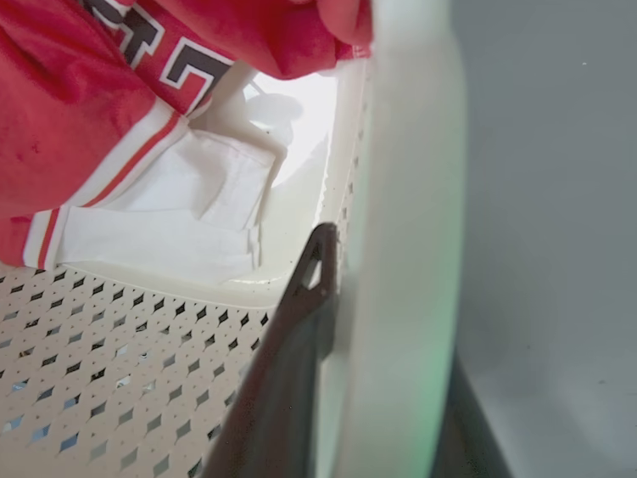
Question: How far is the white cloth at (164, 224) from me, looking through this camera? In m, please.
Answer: 0.259 m

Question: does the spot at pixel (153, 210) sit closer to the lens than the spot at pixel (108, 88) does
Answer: no

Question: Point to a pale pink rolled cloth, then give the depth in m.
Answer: can't see any pale pink rolled cloth

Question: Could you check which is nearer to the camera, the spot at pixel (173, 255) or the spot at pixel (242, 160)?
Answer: the spot at pixel (242, 160)

